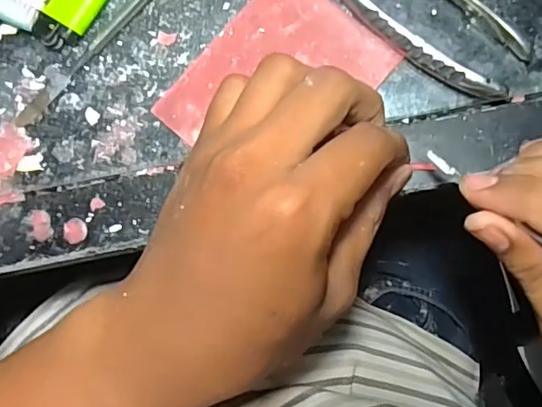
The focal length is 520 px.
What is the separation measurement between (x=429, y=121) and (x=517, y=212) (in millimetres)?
76

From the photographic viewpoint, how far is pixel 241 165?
7.01 inches

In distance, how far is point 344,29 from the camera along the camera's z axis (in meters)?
0.24

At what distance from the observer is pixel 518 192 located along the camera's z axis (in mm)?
179

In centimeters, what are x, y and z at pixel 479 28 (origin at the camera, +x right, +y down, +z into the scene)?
(10.2, -8.5, 23.6)

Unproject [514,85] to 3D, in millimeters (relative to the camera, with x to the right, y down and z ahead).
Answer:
(118, -57, 234)

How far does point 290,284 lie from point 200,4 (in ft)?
0.51

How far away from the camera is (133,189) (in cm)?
25.9

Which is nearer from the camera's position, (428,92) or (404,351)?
(428,92)

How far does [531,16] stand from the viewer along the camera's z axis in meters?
0.23

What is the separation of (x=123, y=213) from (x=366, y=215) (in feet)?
0.38

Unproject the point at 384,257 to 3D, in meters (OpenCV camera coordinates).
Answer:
(0.082, 0.038, 0.367)

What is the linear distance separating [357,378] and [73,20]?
0.23m

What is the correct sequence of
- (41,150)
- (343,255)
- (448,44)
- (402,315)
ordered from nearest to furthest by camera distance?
(343,255), (448,44), (41,150), (402,315)

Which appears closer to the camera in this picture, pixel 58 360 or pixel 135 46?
pixel 58 360

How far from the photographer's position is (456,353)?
38.9cm

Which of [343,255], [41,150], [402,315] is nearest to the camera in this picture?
[343,255]

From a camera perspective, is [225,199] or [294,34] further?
[294,34]

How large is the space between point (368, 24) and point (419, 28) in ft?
0.09

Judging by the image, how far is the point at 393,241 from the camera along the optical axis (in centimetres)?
37.0

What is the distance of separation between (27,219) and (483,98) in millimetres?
225

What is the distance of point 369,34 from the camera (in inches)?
9.53

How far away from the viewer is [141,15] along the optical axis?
261 millimetres
